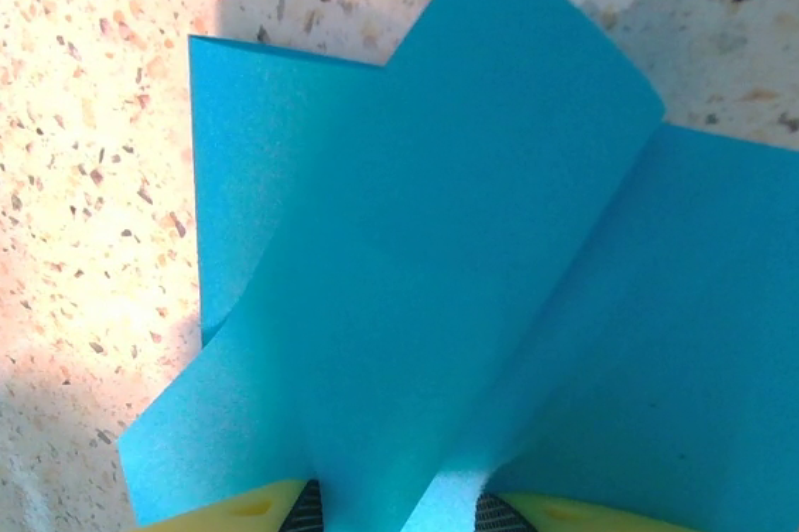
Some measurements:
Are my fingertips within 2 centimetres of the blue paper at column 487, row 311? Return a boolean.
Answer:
false
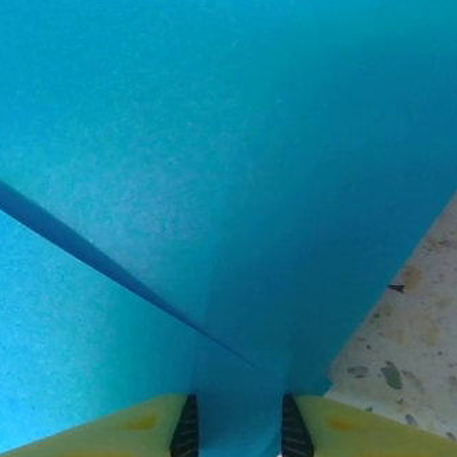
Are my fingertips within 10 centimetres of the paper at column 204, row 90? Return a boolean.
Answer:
true
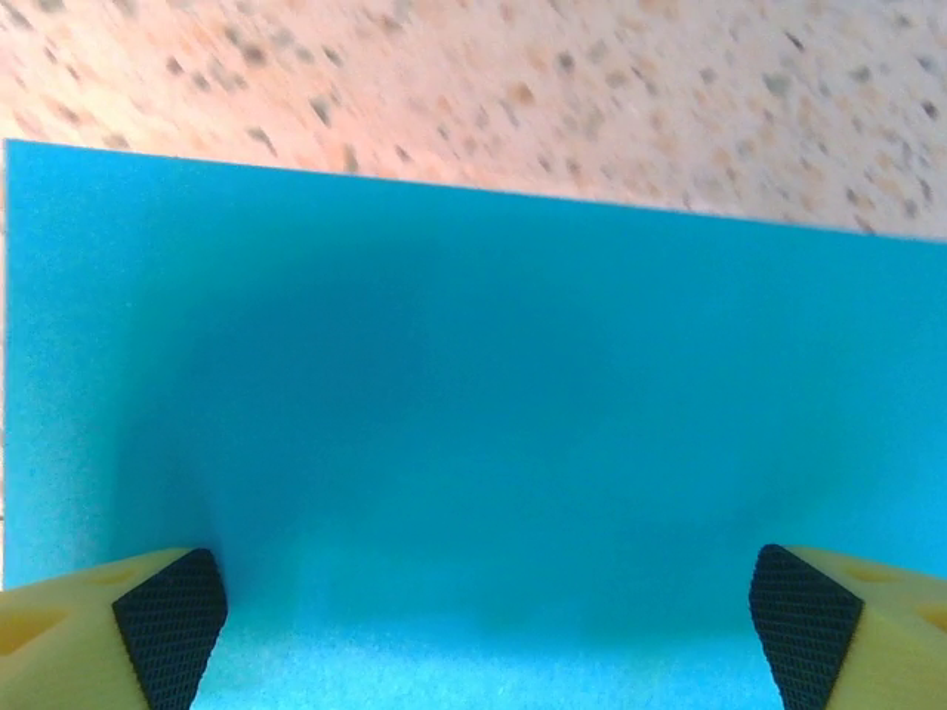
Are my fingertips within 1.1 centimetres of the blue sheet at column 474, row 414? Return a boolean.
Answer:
false
